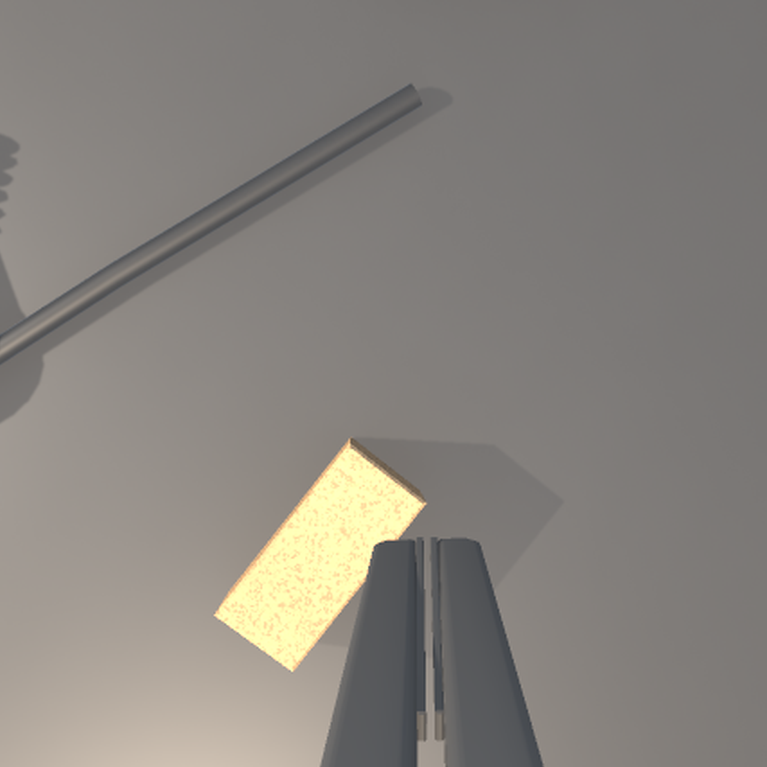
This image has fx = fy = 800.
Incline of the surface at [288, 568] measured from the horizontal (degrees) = 0
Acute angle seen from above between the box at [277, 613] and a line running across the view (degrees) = 52
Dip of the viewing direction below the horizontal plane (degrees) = 88
